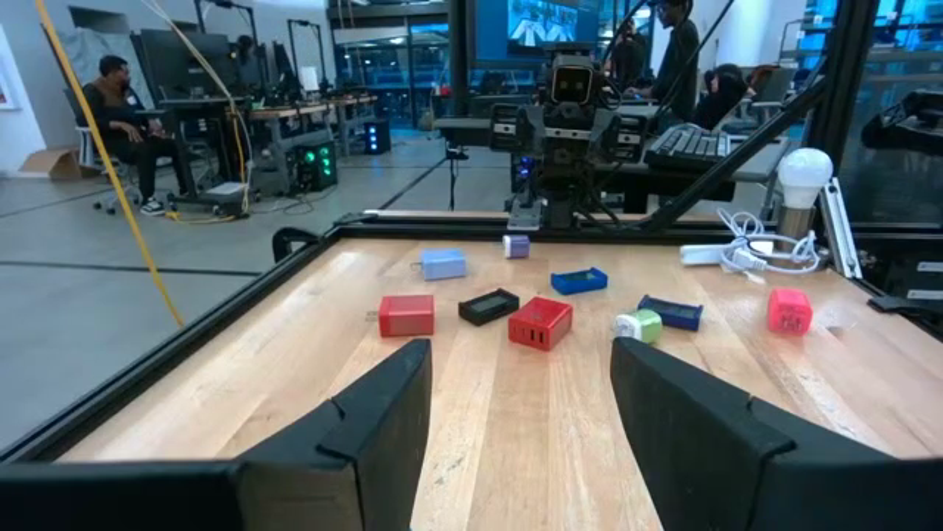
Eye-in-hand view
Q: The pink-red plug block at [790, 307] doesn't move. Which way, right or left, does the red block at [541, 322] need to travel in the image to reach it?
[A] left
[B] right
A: [B] right
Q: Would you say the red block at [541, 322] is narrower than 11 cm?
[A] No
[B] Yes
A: [B] Yes
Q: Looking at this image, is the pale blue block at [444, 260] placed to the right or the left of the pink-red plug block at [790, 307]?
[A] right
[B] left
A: [B] left
